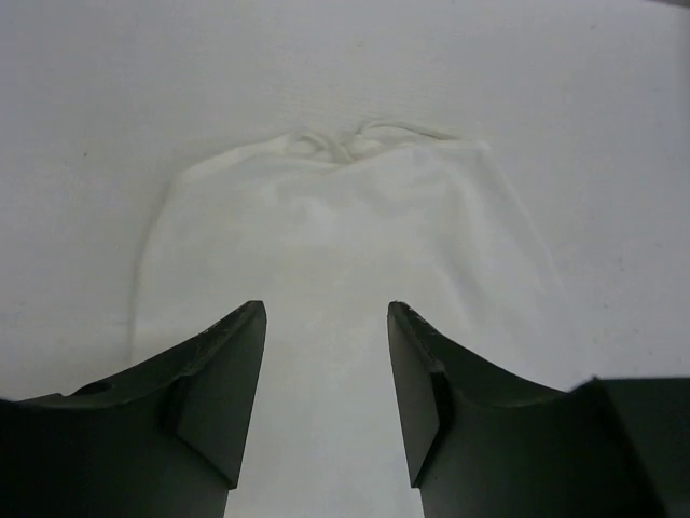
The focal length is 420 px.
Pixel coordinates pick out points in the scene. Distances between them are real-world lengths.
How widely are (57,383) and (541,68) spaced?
394 mm

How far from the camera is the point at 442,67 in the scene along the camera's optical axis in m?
0.305

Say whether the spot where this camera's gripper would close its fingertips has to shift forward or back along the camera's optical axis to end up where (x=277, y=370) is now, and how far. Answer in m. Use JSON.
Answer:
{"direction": "forward", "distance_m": 0.103}

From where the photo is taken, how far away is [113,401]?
6.3 cm

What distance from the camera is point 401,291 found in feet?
0.910

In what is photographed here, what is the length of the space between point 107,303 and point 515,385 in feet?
0.740

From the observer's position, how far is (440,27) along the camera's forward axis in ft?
1.012

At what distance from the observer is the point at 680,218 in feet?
1.141

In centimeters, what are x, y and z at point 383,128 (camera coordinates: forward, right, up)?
(28.7, 3.2, 9.3)

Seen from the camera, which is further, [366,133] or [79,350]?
[366,133]

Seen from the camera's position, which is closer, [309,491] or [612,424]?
[612,424]

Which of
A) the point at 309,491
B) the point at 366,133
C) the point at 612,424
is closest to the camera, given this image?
the point at 612,424

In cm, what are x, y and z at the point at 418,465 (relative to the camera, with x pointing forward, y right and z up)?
(9.4, 1.8, -4.5)

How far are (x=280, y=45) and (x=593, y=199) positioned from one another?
10.26 inches

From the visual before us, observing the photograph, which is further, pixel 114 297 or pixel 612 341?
pixel 612 341

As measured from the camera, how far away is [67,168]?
9.24 inches

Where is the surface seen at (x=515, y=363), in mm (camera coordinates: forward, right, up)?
(293, 125, -69)

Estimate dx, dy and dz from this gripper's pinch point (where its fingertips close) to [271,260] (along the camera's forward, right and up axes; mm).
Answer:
(109, -36, 19)

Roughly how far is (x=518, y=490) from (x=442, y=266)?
243 millimetres

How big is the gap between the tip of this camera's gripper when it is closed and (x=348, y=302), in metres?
0.119

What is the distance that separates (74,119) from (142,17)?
7.6 cm

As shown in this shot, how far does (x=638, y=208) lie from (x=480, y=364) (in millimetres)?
336

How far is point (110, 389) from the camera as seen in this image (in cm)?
7.4

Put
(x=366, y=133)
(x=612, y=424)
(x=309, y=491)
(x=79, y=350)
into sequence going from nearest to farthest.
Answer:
(x=612, y=424) → (x=79, y=350) → (x=309, y=491) → (x=366, y=133)

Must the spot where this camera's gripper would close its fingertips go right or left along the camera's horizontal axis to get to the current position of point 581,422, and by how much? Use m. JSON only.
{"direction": "right", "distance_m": 0.026}

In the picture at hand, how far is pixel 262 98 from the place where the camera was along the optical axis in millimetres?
268

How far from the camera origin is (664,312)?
13.09 inches
